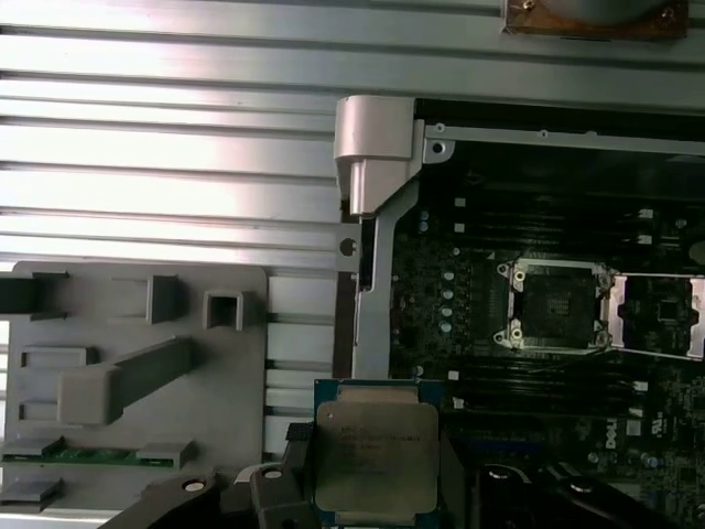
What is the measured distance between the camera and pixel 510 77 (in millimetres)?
381

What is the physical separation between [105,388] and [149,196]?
0.201m

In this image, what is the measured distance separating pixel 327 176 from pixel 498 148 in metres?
0.187

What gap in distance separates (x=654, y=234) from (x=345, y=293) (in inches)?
10.18

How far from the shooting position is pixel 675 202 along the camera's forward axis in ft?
1.159

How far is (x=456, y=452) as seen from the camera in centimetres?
13.0

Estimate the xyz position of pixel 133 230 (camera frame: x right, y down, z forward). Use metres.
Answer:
(-0.188, -0.033, 0.378)

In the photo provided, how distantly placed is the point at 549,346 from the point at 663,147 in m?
0.189

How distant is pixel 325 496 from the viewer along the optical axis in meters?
0.150

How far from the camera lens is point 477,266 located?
352 mm

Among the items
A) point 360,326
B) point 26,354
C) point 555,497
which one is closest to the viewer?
point 555,497

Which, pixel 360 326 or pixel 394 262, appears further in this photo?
pixel 394 262

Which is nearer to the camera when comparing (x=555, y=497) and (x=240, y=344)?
(x=555, y=497)

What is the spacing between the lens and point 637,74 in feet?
1.249

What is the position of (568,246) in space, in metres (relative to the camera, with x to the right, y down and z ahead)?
(0.177, -0.018, 0.353)

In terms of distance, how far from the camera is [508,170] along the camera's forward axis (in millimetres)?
280

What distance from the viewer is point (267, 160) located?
37.9 cm
